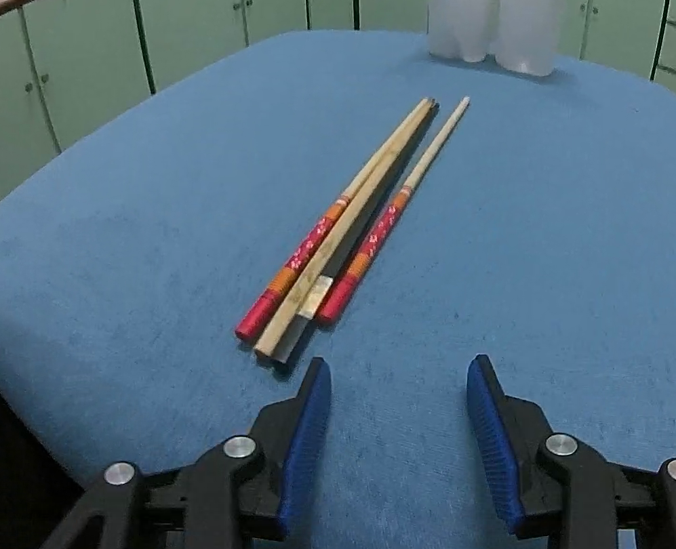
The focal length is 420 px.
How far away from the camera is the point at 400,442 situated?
0.115 metres

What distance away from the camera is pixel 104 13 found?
41.36 inches

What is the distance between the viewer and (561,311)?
5.62 inches

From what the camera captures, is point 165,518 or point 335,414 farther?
point 335,414

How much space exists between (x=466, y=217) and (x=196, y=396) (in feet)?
0.464

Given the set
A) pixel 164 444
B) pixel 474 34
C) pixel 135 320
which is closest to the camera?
pixel 164 444

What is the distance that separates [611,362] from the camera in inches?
4.83

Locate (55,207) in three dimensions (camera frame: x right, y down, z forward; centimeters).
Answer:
(-20.3, -4.4, 24.3)

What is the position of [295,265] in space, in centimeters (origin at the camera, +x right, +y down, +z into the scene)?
(-1.7, -0.4, 16.8)

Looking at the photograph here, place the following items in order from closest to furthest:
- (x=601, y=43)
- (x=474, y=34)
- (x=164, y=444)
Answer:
(x=164, y=444) → (x=474, y=34) → (x=601, y=43)

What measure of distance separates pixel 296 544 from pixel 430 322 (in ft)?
0.292

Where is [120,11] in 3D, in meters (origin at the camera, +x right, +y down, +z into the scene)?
(-0.804, -0.890, 1.097)

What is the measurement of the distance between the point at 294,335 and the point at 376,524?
0.069 m

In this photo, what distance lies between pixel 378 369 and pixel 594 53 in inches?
81.68

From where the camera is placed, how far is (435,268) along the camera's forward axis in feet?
0.548

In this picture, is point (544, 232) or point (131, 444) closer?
point (131, 444)

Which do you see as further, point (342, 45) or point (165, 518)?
point (342, 45)

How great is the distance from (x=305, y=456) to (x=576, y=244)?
0.152 m

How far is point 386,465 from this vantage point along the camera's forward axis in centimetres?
11.0

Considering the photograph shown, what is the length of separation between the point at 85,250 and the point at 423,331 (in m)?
0.184

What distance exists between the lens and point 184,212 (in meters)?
0.215

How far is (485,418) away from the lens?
0.094 meters

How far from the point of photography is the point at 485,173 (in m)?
0.218
